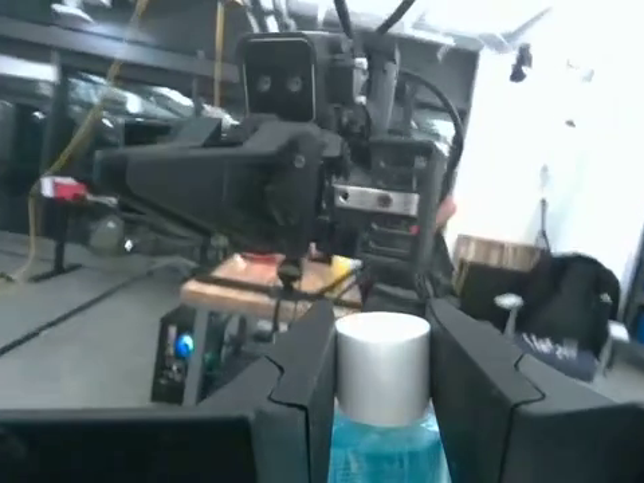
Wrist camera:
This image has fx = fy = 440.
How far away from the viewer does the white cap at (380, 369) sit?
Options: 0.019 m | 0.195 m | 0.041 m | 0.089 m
0.089 m
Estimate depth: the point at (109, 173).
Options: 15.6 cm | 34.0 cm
15.6 cm
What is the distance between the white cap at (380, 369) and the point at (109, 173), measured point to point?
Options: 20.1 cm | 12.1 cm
12.1 cm
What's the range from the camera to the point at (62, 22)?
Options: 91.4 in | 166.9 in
166.9 in
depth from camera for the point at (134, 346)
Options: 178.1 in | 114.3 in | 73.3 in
114.3 in
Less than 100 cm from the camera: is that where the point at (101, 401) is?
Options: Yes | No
No
